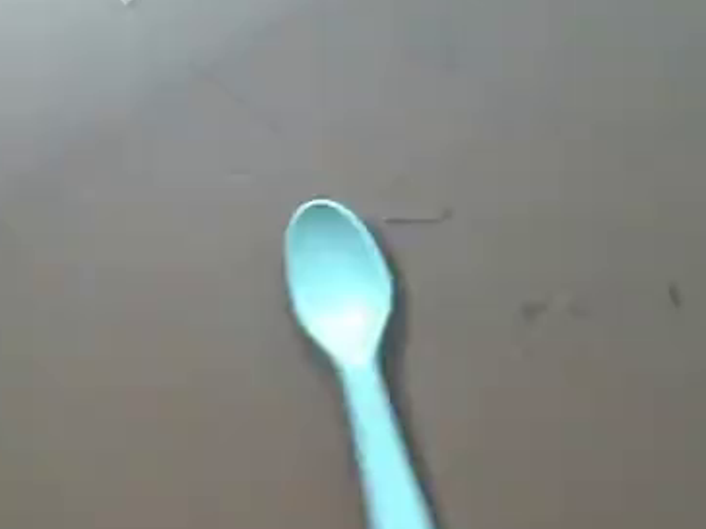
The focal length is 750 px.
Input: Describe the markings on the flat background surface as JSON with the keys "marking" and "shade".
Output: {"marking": "a few small scratches or smudges", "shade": "dark"}
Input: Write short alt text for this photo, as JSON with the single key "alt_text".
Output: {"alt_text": "A light turquoise spoon lying on a scuffed grey-brown surface, its handle running off the bottom edge."}
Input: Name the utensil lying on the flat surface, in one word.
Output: Spoon
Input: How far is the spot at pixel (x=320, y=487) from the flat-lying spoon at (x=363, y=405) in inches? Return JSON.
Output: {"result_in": 1.5}
